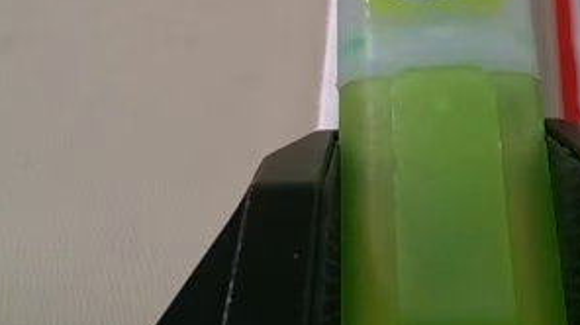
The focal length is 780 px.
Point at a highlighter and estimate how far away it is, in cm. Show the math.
Pixel: (437, 8)
Opposite edges: (338, 16), (530, 13)
Span in the image = √((530 − 338)² + (16 − 13)²) = 192 px
Actual span ≈ 2.4 cm
Distance = focal length × actual span / span in the image = 780 × 2.4 / 192 = 9.8 cm
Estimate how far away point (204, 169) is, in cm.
13.4
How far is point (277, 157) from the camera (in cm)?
8.8
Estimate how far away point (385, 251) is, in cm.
8.5
